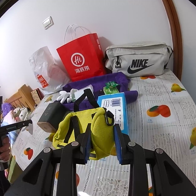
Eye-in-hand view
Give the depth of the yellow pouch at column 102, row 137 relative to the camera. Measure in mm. about 95 millimetres
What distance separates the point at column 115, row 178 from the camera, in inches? about 5.9 inches
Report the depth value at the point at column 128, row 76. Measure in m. about 0.462 metres
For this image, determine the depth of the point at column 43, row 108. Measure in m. about 0.520 metres
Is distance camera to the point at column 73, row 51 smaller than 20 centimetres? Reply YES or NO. NO
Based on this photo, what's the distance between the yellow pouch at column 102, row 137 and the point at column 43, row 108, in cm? about 55.6 centimetres
